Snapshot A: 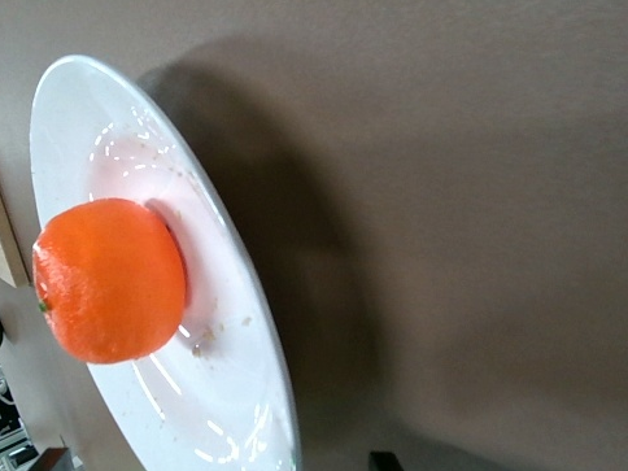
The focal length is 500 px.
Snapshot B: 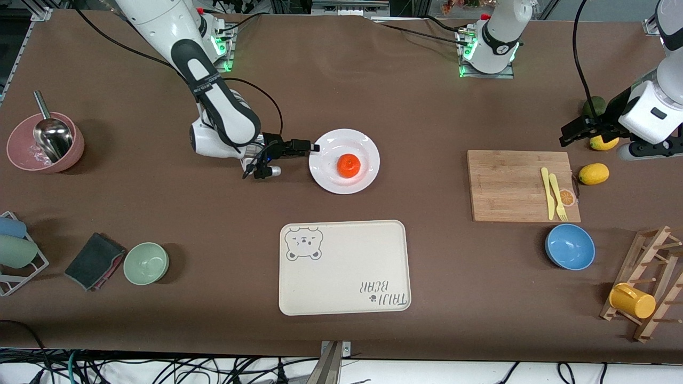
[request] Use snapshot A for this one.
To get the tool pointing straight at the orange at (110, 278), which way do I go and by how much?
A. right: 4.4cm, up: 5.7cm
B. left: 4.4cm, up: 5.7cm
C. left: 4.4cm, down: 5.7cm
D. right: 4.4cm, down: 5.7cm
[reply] B. left: 4.4cm, up: 5.7cm
